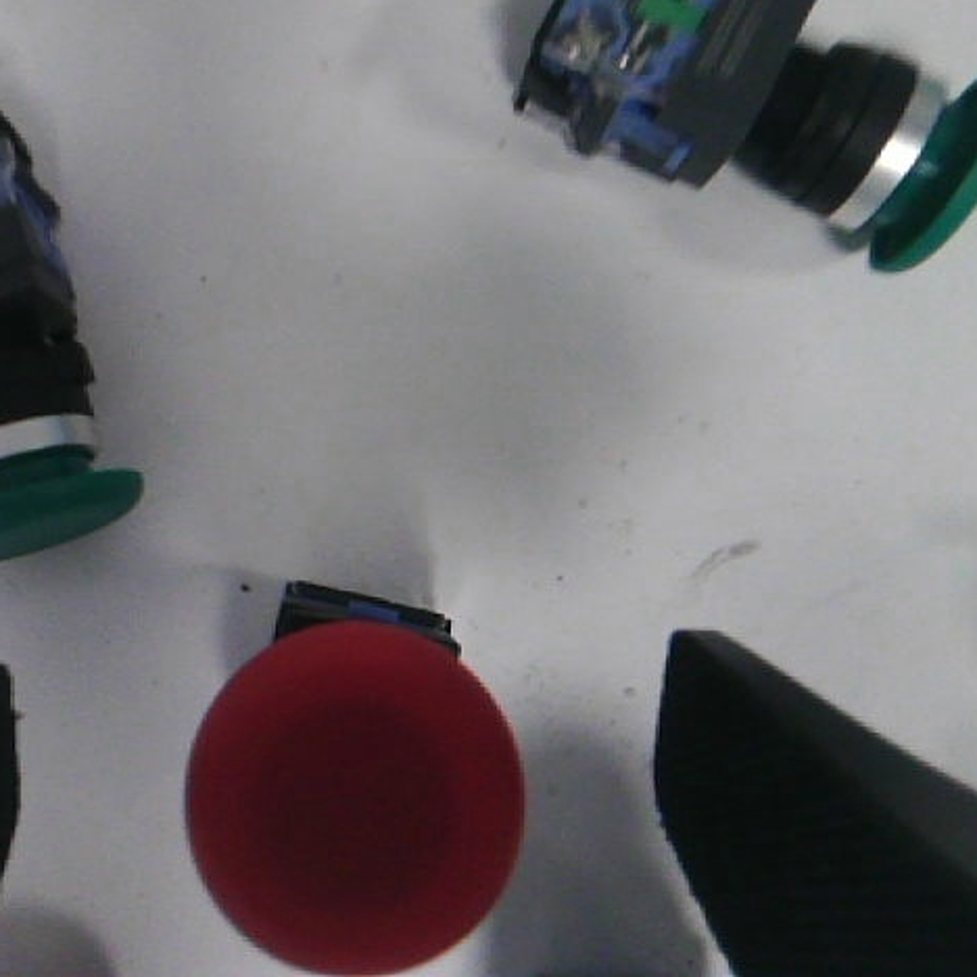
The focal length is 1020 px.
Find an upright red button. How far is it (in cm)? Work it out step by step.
Position in the image: (355, 817)
Endpoints: (193, 748), (522, 827)
Apparent size = sqrt((522 - 193)^2 + (827 - 748)^2) = 338 px
Actual size: about 3.9 cm
Distance from the camera = focal length * actual size / apparent size = 1020 * 3.9 / 338 = 11.8 cm
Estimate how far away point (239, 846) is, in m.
0.113
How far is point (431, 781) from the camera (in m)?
0.114
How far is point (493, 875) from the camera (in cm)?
11.6
